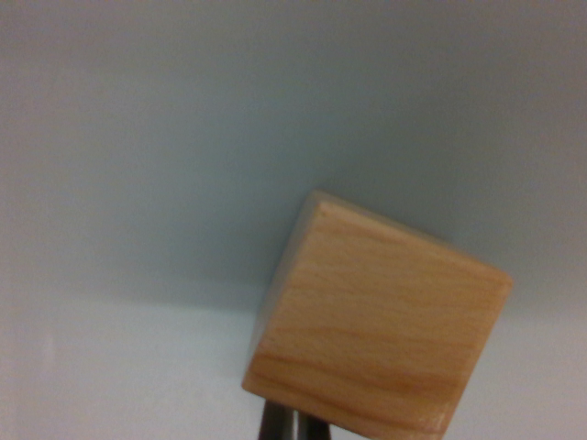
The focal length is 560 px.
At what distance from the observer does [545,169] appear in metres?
0.147

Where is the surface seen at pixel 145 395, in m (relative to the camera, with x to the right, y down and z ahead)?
(-0.041, 0.046, 0.152)

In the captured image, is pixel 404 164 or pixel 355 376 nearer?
pixel 355 376

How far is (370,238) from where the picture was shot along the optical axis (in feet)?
0.381

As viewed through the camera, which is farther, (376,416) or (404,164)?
(404,164)

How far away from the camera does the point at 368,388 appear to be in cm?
12.0

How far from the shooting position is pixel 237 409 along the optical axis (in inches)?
6.04

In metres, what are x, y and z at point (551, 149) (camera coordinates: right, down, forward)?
(0.066, -0.020, 0.146)

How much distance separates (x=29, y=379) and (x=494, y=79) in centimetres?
14.5

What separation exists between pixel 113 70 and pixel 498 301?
106mm

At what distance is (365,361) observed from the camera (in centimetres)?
11.9

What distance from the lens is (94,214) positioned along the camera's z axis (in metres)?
0.145

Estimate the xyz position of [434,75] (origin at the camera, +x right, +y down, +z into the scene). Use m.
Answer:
(0.035, -0.038, 0.143)

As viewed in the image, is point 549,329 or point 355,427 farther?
point 549,329

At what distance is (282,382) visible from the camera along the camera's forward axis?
0.119m

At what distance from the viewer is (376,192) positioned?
14.6cm

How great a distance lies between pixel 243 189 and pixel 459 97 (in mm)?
60

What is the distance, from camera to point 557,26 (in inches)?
5.60

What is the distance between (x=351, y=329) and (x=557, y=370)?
0.072 metres

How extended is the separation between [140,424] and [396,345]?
0.078 meters

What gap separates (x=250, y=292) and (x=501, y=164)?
0.074 metres
